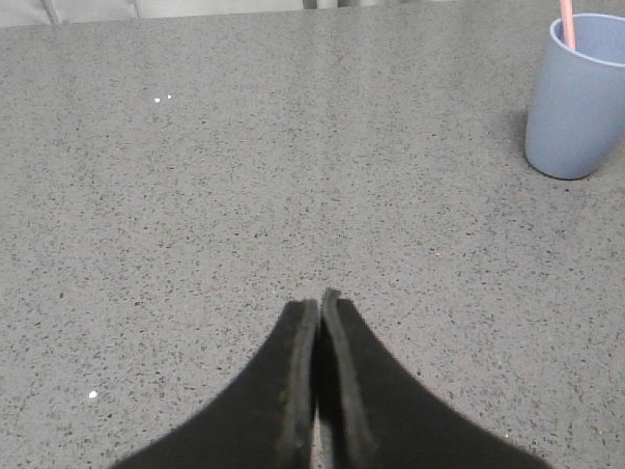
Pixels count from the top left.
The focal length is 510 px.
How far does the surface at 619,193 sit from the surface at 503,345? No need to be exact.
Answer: 18 centimeters
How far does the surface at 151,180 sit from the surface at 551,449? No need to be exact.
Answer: 32 centimeters
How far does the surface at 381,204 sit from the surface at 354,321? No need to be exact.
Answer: 28 centimeters
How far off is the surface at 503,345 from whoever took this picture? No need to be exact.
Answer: 30 centimeters
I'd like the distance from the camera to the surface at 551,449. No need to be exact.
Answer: 26 centimeters
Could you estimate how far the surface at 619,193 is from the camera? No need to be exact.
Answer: 39 centimeters
